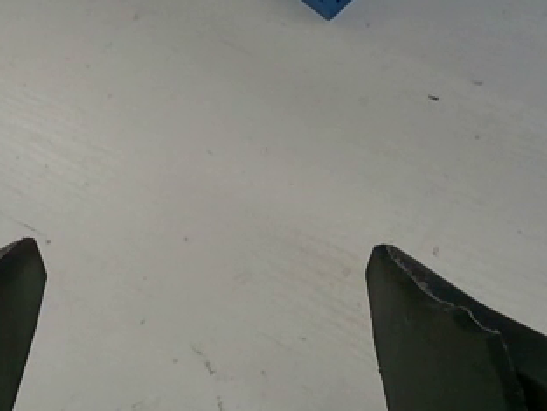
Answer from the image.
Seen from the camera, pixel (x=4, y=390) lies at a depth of 12.5 centimeters.
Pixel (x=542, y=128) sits 31.4 centimeters from the camera.
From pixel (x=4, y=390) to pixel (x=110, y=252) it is 21.0 centimeters.
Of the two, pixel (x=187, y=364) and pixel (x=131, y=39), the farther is pixel (x=131, y=39).
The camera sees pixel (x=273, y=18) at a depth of 35.5 centimeters.
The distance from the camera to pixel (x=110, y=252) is 33.3 centimeters.
